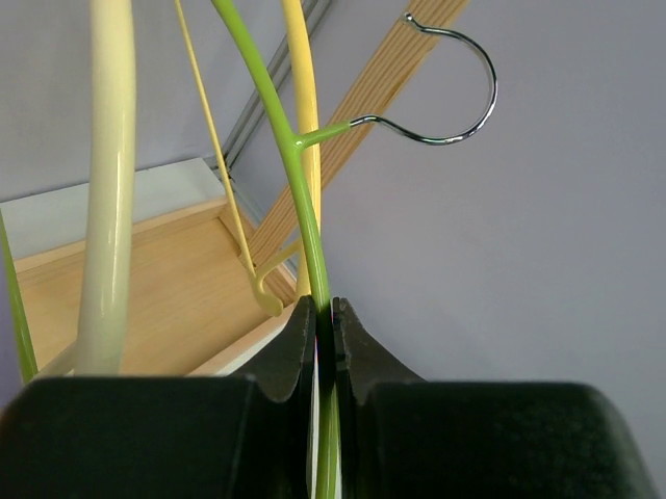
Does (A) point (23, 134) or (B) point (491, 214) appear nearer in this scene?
(A) point (23, 134)

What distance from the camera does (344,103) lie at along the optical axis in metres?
0.481

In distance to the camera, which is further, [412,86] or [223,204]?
[223,204]

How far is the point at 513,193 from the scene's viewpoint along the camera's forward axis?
0.568m

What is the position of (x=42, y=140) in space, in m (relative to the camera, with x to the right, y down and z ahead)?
(-0.360, -0.139, 0.494)

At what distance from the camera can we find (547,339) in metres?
0.618

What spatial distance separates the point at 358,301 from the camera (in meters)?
0.803

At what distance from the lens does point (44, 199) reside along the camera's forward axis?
0.566 m

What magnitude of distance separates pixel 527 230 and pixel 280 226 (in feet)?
1.174

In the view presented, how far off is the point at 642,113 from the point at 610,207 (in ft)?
0.372

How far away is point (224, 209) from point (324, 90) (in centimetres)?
26.2

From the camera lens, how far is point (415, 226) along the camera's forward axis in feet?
2.204

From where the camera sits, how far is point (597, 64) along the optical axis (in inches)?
18.42

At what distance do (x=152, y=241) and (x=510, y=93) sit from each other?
0.552m

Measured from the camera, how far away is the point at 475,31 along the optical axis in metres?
0.522

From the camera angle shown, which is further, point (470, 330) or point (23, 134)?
point (470, 330)

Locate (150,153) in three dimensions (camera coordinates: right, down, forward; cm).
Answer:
(-30.5, -16.6, 66.9)
